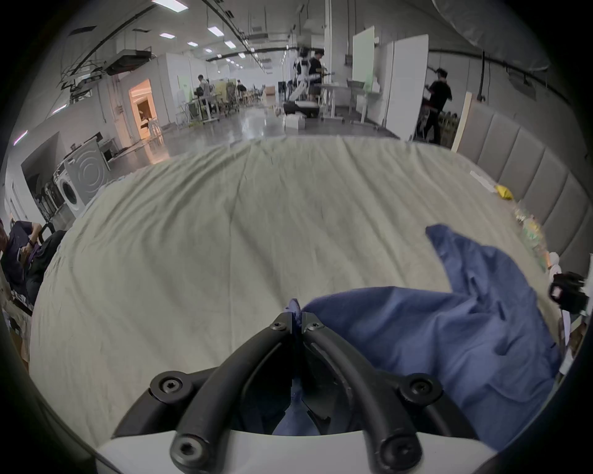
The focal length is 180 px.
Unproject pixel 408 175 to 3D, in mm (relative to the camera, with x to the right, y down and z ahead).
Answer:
(285, -159, 375)

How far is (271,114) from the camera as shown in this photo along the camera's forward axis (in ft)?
11.475

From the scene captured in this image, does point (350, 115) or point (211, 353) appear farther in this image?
point (350, 115)

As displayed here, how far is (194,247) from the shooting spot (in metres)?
0.227

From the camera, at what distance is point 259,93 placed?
4.626m

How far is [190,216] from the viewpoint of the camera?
274 mm

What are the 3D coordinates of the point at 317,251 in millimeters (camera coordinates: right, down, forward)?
(26, 18, 222)

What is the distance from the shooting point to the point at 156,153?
8.563 ft

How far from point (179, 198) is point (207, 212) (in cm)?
10.6

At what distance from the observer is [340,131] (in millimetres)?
2358

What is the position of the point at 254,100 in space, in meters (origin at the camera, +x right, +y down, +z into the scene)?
(-1.444, -4.766, 4.767)

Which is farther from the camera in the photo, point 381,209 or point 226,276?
point 381,209

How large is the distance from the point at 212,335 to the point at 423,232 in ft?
1.083

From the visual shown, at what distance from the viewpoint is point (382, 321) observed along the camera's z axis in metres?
0.146

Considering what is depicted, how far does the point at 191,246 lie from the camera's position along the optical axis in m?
0.230

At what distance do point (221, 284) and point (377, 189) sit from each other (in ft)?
1.061

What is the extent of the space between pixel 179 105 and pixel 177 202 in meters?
6.811

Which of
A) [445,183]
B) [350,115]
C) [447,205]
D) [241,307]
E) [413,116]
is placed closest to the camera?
[241,307]

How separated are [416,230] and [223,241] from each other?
301mm

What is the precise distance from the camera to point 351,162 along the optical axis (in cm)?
40.6

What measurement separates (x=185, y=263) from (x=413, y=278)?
0.997 ft

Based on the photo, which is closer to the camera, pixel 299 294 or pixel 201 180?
pixel 299 294

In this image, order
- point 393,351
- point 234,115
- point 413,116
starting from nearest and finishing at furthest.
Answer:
point 393,351 → point 413,116 → point 234,115
